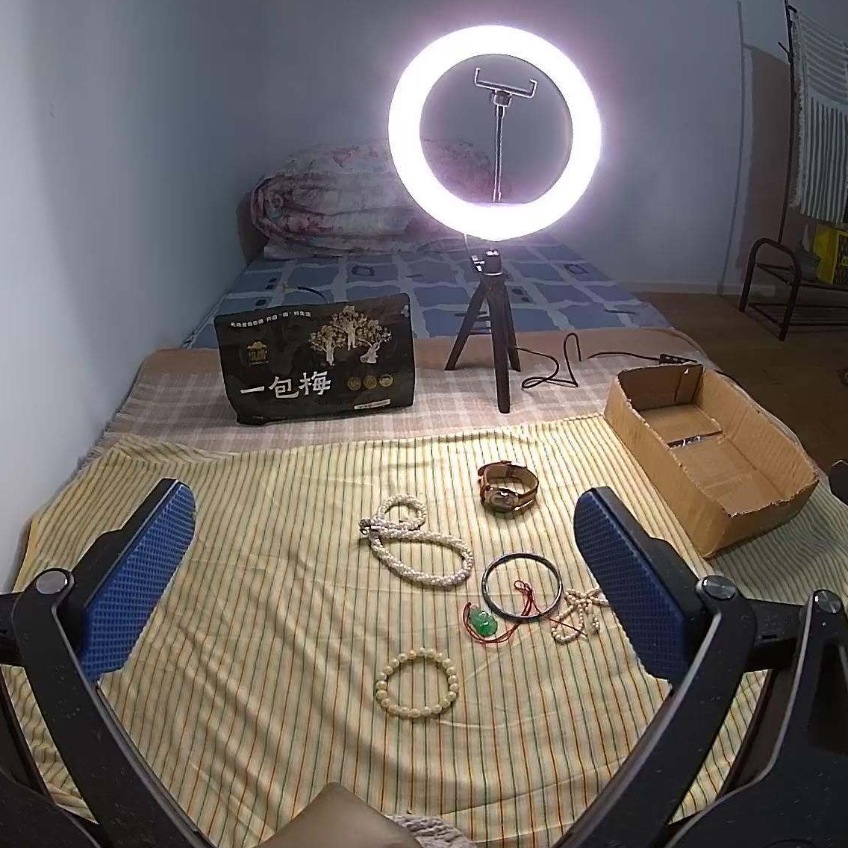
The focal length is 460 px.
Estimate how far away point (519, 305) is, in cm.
95.2
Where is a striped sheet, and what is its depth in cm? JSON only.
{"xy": [242, 691], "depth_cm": 26.5}
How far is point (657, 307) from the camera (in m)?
1.749
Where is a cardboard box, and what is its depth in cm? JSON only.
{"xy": [723, 465], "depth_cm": 43.1}
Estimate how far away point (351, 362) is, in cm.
57.0
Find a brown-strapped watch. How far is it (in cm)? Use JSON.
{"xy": [499, 499], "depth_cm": 42.7}
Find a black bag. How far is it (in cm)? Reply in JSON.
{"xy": [338, 357], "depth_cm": 56.6}
